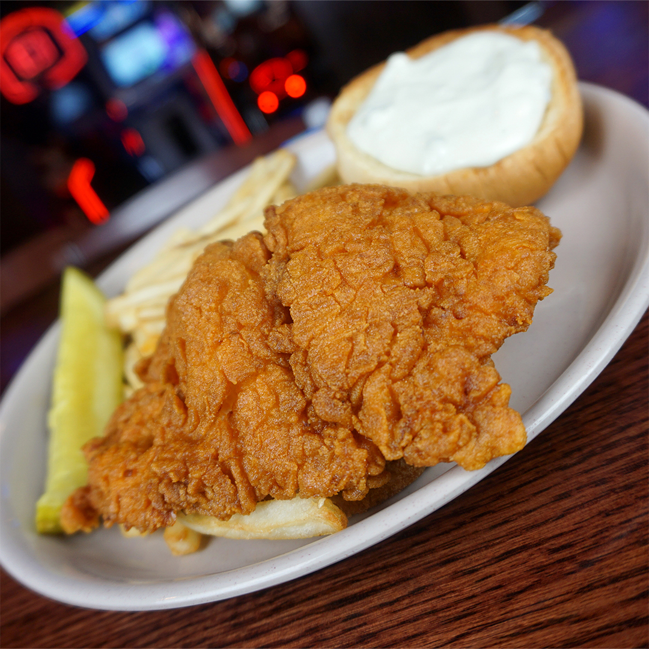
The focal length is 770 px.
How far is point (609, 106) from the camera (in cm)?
30.6
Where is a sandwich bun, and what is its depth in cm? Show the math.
Position in the image: (494, 177)
Endpoints: (337, 148), (582, 122)
Span in pixels = sqrt((582 - 337)**2 + (148 - 122)**2) = 246 px
Actual span ~ 9.3 cm
Distance = focal length * actual span / span in pixels = 770 * 9.3 / 246 = 29.1 cm
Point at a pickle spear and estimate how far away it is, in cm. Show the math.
Position in the image: (79, 392)
Endpoints: (57, 532), (94, 283)
Span in pixels = sqrt((94 - 57)**2 + (532 - 283)**2) = 252 px
Actual span ~ 10.7 cm
Distance = focal length * actual span / span in pixels = 770 * 10.7 / 252 = 32.7 cm
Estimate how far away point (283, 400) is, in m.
0.230
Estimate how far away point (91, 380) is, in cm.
32.8
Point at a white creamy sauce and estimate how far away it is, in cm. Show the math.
Position in the image: (454, 106)
Endpoints: (351, 139), (551, 73)
Span in pixels = sqrt((551 - 351)**2 + (139 - 73)**2) = 211 px
Actual span ~ 8.2 cm
Distance = focal length * actual span / span in pixels = 770 * 8.2 / 211 = 29.9 cm
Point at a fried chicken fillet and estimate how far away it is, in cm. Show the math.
Position in the image: (326, 356)
Endpoints: (62, 516), (556, 232)
Span in pixels = sqrt((556 - 62)**2 + (516 - 232)**2) = 570 px
Actual span ~ 17.1 cm
Distance = focal length * actual span / span in pixels = 770 * 17.1 / 570 = 23.1 cm
